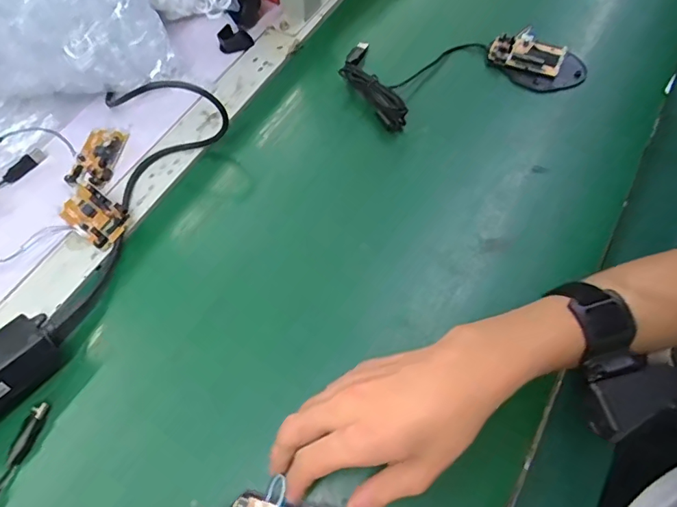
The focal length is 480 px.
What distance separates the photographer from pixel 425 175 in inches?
19.22

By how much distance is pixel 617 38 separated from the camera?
88.6cm

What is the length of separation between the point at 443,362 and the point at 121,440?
28.9cm

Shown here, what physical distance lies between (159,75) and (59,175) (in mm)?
153

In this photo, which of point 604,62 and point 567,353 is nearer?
point 567,353

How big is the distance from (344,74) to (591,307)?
36.0 cm

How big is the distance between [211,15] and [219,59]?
94 millimetres

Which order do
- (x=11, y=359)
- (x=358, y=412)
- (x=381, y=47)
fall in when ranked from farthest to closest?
(x=381, y=47) > (x=11, y=359) > (x=358, y=412)

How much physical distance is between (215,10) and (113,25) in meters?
0.171

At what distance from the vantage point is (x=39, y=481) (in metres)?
0.375

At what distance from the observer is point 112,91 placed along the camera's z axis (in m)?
0.547

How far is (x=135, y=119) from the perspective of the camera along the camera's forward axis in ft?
1.779

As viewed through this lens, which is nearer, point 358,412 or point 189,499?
point 358,412

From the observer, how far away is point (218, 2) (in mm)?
608

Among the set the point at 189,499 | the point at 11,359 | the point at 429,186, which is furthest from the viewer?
the point at 429,186

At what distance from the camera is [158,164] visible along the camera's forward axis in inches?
19.89

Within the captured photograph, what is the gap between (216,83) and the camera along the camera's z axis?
1.827ft

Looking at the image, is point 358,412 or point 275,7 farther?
point 275,7

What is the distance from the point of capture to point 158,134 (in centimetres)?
52.7

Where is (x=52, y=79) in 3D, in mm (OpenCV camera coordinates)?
(-301, -183, 505)

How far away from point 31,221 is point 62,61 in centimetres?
16.6

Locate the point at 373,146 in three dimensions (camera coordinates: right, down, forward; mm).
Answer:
(37, -113, 509)

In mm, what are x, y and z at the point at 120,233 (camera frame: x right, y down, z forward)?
(-210, -19, 461)
